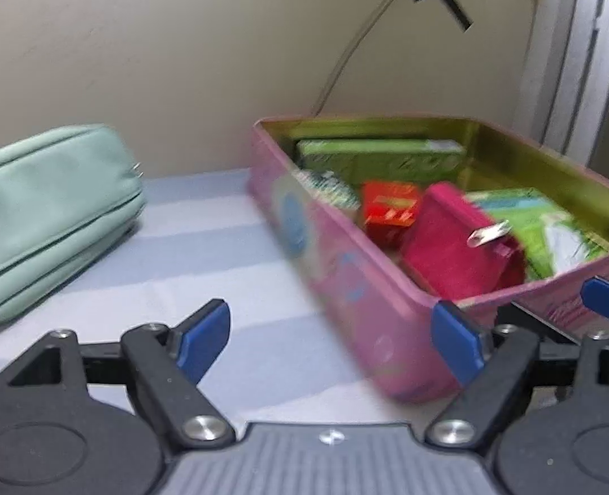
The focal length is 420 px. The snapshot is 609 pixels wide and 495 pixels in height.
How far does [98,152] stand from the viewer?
0.289 m

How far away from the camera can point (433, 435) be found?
0.061m

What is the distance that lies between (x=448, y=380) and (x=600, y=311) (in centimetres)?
8.9

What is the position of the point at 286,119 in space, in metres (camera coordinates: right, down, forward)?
(-0.019, -0.127, 0.407)

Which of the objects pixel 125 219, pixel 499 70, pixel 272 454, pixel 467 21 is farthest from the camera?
pixel 499 70

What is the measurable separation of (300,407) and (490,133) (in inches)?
16.31

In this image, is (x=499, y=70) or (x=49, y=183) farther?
(x=499, y=70)

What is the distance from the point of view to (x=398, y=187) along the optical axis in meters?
0.385

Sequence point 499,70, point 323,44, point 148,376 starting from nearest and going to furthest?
point 148,376 → point 323,44 → point 499,70

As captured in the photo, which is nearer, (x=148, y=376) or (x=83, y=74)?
(x=148, y=376)

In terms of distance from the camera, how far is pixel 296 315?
0.872 ft

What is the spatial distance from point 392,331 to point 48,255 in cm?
22.1

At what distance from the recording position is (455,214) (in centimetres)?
25.9

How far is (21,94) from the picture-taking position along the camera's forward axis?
1.036 ft

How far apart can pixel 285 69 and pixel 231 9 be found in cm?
8.9

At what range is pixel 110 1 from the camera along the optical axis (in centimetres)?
30.8

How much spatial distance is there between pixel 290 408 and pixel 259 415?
0.016 m

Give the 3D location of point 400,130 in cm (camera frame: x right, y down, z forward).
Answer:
(10.9, -13.3, 45.9)

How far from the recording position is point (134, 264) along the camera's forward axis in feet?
0.963

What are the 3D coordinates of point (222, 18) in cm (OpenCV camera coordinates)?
(-8.3, -22.0, 36.3)

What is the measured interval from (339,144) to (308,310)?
215 mm

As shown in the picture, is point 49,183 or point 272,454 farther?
point 49,183

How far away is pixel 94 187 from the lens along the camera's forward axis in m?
0.282
